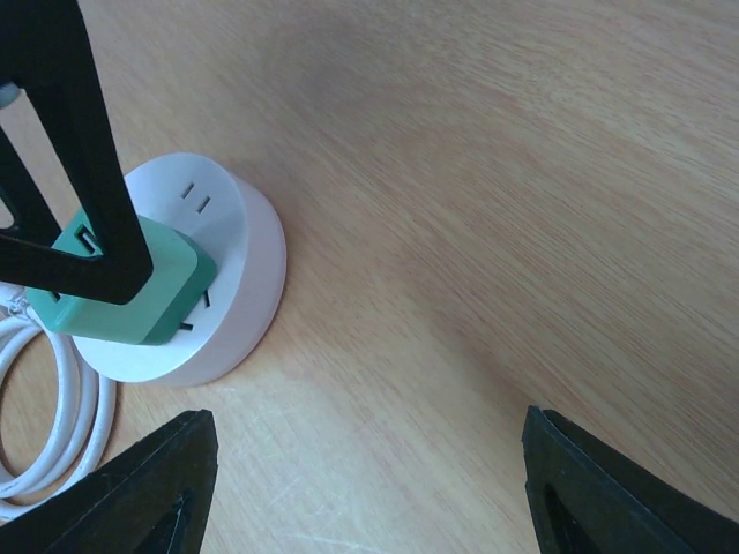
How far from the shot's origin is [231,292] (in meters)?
0.169

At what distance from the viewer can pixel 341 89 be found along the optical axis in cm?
21.2

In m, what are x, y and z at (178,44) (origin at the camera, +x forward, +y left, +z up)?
(0.270, 0.113, 0.138)

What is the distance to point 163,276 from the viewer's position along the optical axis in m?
0.152

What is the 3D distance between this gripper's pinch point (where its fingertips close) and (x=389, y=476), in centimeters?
7.4

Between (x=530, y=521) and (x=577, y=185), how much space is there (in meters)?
0.112

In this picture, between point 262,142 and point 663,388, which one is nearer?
point 663,388

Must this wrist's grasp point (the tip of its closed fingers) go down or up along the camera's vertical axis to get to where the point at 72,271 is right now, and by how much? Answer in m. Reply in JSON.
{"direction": "up", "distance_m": 0.034}

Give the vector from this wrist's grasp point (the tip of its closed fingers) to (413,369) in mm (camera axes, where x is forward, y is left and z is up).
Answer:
(70, -17, -1)

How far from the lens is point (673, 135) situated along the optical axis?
0.498ft

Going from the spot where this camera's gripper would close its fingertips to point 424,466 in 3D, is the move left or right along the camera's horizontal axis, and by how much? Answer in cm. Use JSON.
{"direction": "right", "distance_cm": 1.9}

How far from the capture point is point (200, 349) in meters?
0.168

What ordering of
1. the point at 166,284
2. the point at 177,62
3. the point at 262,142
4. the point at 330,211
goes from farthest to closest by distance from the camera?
the point at 177,62
the point at 262,142
the point at 330,211
the point at 166,284

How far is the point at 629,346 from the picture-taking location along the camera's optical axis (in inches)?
5.55

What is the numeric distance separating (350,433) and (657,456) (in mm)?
98

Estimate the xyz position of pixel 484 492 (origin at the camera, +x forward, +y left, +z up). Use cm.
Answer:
(14.6, -3.8, -7.1)

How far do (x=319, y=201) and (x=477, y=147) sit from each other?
0.231 feet

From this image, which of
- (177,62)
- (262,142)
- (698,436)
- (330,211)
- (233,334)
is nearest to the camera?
(698,436)

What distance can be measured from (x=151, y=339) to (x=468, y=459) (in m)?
0.119

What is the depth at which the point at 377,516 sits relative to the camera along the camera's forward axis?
0.156 meters

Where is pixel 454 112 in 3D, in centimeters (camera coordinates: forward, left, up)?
(18.6, -3.6, 6.6)

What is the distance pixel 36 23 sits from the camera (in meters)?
0.087

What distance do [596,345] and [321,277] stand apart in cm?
10.5

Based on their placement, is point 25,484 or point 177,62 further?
point 177,62

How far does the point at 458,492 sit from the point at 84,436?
0.578ft

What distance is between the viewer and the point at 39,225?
161 mm

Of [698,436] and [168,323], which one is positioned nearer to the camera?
[698,436]
